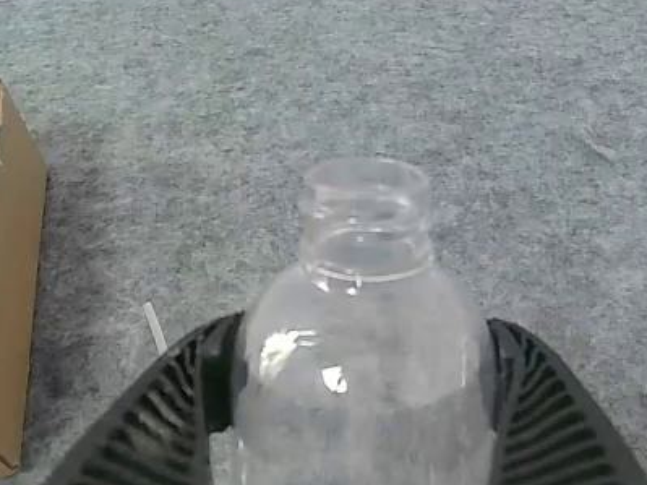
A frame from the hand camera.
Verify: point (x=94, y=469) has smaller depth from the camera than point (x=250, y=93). Yes.
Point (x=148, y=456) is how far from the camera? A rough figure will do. Approx. 4 inches.
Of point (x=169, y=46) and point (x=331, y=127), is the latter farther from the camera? No.
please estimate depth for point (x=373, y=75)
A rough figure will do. Approx. 16 inches.
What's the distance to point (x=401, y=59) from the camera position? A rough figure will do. Approx. 16 inches.
